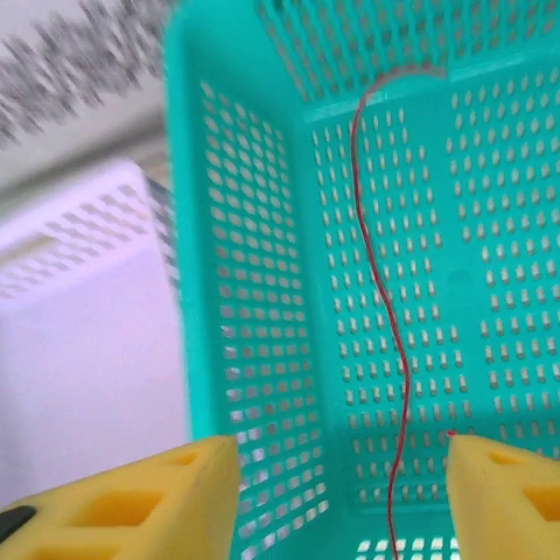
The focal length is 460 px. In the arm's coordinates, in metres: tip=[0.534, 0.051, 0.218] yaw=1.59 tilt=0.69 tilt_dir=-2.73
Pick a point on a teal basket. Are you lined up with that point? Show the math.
Teal basket: at (260, 293)
Where the gripper would land if lowered straight down: (438, 397)
Error right in the picture ≈ -0.091 m
Error up in the picture ≈ 0.061 m
Picture right, in the arm's axes = (cos(yaw), sin(yaw)) = (cos(1.59), sin(1.59)) = (-0.019, 1.000)
Picture up, in the arm's axes = (-sin(yaw), cos(yaw)) = (-1.000, -0.019)
Move = error right * picture right + error up * picture up = -0.091 * (-0.019, 1.000) + 0.061 * (-1.000, -0.019) = (-0.059, -0.092) m
Target = tip + move = (0.534, 0.051) + (-0.059, -0.092) = (0.475, -0.041) m
Distance to move = sqrt((-0.059)^2 + (-0.092)^2) = 0.109 m
Lined up (within 0.02 m)? 0.109 >= 0.02, so no
